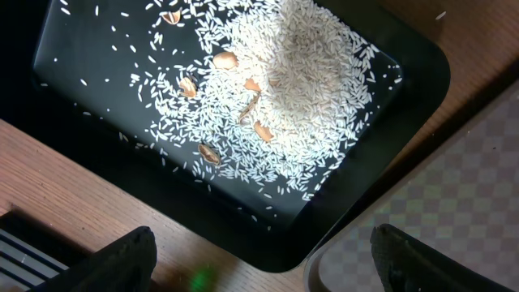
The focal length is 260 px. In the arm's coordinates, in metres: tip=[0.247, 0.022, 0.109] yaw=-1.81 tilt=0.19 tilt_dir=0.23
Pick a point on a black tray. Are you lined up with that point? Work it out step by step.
Black tray: at (38, 109)
Going straight down, the gripper lands at: (272, 147)
Error right in the picture ≈ -0.181 m
Error up in the picture ≈ 0.027 m
Picture right, in the arm's axes = (cos(yaw), sin(yaw)) = (cos(-1.81), sin(-1.81)) = (-0.237, -0.972)
Picture up, in the arm's axes = (-sin(yaw), cos(yaw)) = (0.972, -0.237)
Move = error right × picture right + error up × picture up = -0.181 × (-0.237, -0.972) + 0.027 × (0.972, -0.237) = (0.069, 0.170) m
Goal = tip + move = (0.247, 0.022) + (0.069, 0.170) = (0.316, 0.192) m
Distance to move = √(0.069² + 0.170²) = 0.183 m
Lined up (within 0.02 m)? 0.183 ≥ 0.02, so no
